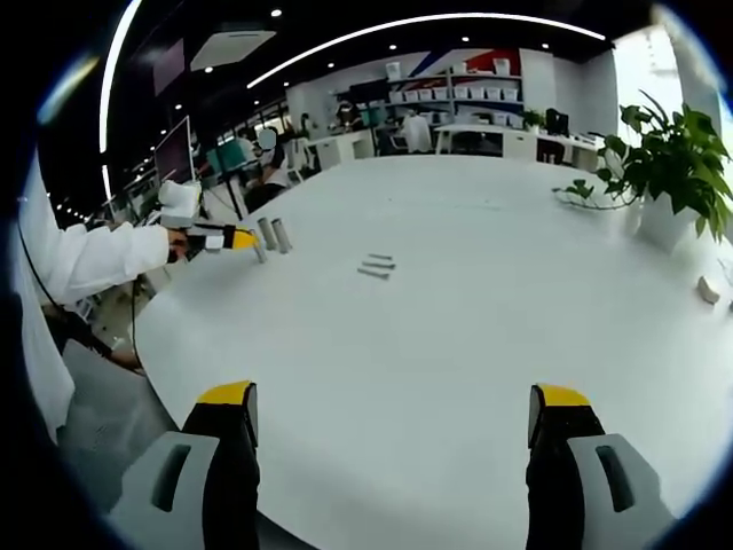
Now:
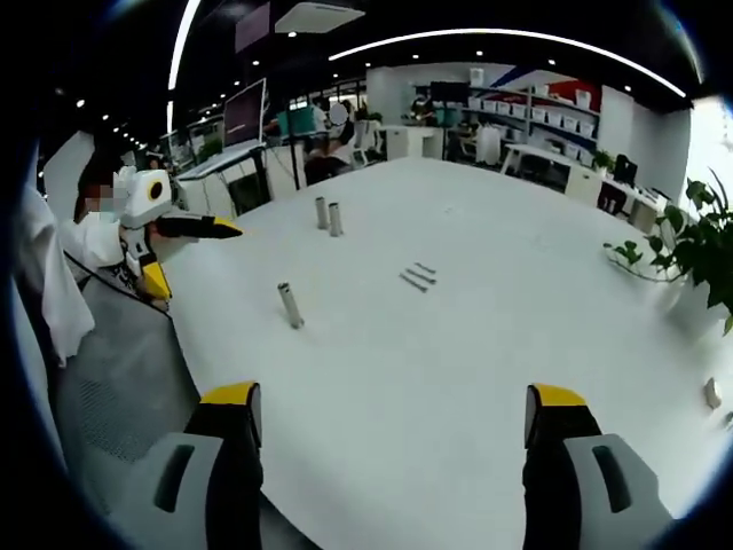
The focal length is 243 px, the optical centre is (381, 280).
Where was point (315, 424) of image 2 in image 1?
[313, 443]
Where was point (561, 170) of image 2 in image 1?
[494, 139]
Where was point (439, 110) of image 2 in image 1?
[363, 112]
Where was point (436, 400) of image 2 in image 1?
[431, 381]
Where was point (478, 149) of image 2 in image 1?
[408, 140]
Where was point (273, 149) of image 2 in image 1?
[210, 190]
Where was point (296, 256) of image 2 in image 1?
[251, 281]
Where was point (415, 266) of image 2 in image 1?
[370, 258]
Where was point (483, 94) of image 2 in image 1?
[403, 86]
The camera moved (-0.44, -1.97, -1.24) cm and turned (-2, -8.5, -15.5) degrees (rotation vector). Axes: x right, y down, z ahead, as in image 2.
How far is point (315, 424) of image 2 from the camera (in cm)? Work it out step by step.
Same point in image 1: (313, 443)
Lens distortion: too large to triangulate
Depth ~ 19.1 cm
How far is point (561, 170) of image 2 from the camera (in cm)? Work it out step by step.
Same point in image 1: (494, 139)
Lens distortion: too large to triangulate
Depth ~ 282.9 cm
